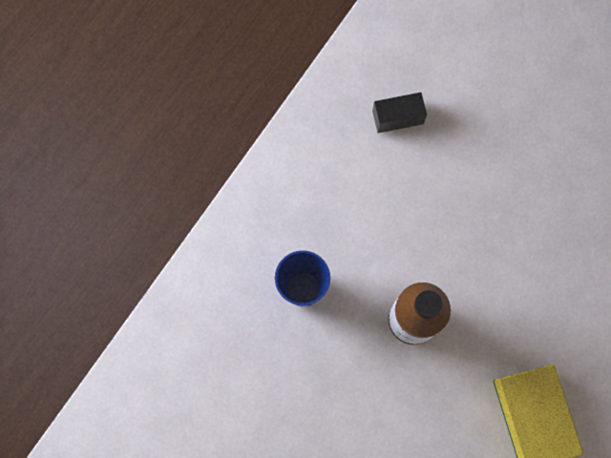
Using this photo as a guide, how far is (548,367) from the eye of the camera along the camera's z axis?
3.206ft

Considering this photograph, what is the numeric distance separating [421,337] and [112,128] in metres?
1.09

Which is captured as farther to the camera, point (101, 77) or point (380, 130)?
point (101, 77)

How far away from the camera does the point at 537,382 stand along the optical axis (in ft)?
3.19

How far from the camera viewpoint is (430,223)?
1054 millimetres

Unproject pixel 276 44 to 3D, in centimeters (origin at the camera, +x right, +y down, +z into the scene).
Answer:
(-6.7, -42.2, 182.5)

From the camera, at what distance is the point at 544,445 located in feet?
3.14

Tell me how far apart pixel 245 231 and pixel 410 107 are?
27.3cm

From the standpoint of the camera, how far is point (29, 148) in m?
1.77

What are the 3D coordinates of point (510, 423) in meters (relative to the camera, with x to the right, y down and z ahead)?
(0.249, 0.236, 0.970)

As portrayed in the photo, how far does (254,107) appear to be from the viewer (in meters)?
1.79

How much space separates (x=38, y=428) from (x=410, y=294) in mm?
1035

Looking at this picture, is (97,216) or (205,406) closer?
(205,406)

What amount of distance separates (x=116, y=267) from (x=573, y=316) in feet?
3.33

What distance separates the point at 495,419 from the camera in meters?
0.99

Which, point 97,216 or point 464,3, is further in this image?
point 97,216

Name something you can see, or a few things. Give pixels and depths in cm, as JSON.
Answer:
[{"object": "sponge", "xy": [537, 414], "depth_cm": 96.4}, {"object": "bottle", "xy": [419, 313], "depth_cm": 87.8}]

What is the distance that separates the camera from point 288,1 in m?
1.85
